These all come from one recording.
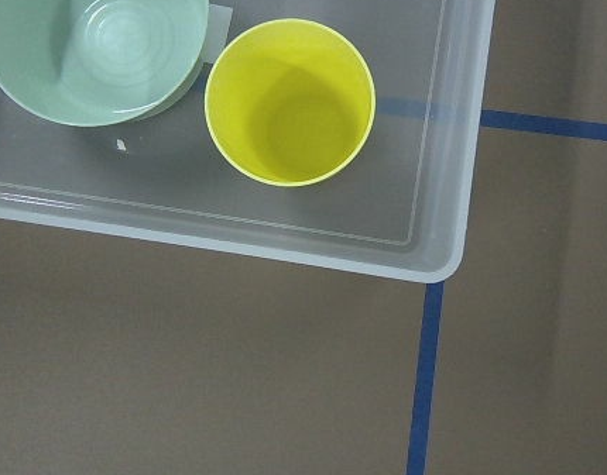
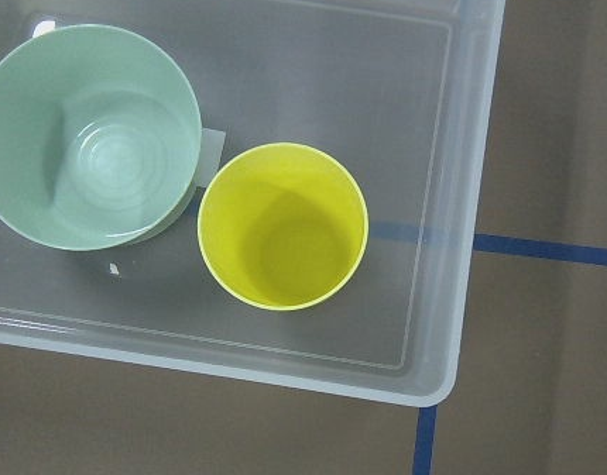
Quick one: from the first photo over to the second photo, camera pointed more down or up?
Up.
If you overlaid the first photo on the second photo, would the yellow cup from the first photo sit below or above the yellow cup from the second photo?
Above.
